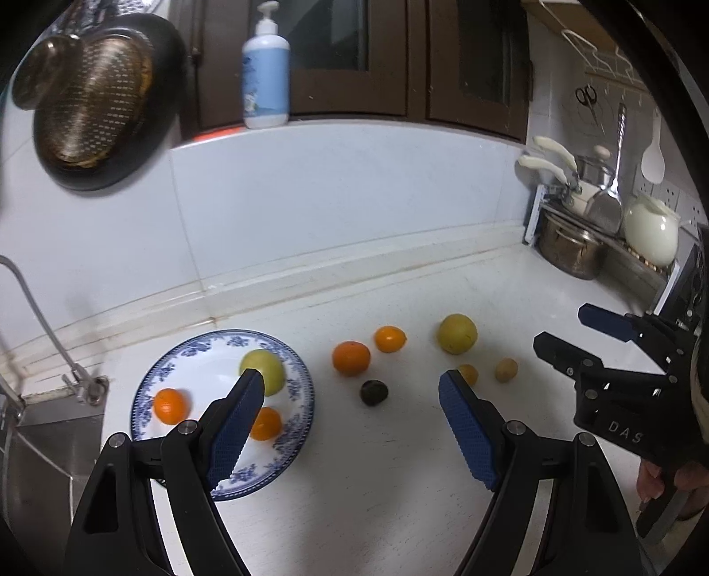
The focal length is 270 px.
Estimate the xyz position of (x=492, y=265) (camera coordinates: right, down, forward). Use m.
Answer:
(0.282, -0.069, 0.488)

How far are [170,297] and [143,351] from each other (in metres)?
0.091

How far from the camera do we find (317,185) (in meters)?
0.331

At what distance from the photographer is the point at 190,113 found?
9.81 inches

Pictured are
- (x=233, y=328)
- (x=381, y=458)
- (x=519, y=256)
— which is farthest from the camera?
(x=519, y=256)

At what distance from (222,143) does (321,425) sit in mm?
319

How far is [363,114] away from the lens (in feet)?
1.155

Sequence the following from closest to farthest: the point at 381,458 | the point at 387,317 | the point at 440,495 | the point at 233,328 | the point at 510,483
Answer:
1. the point at 510,483
2. the point at 440,495
3. the point at 381,458
4. the point at 233,328
5. the point at 387,317

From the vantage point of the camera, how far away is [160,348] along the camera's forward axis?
308 millimetres

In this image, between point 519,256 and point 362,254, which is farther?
point 519,256

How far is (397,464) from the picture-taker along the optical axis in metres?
0.201

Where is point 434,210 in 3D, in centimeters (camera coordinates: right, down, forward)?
(14.3, -15.3, 43.2)

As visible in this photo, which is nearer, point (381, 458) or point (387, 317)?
point (381, 458)

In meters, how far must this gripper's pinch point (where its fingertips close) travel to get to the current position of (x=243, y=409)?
0.058

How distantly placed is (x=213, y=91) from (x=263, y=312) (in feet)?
1.066

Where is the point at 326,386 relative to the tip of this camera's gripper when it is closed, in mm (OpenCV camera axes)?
(-26, 56, 142)

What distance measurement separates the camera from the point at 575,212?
0.421 meters

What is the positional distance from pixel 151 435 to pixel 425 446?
0.272 meters

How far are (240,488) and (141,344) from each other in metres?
0.277

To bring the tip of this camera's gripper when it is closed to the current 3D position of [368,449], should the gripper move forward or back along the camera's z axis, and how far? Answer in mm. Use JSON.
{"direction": "forward", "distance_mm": 84}

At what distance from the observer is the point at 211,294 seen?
33.7cm

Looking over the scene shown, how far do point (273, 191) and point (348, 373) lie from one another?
0.234m

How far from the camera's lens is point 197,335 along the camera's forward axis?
1.017 ft

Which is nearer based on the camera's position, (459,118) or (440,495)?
(440,495)

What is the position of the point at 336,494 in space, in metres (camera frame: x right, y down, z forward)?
(-0.012, 0.157, 0.179)

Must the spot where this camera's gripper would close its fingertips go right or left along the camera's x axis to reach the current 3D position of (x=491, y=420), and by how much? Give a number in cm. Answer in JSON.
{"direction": "right", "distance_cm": 4.6}

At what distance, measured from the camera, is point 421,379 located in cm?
27.7
